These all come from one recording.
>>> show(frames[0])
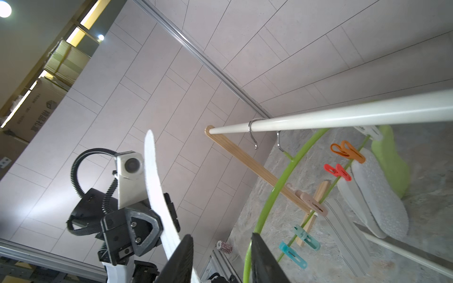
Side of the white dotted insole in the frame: right.
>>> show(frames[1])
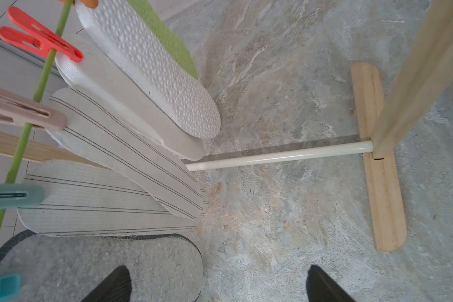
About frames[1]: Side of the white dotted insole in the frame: left.
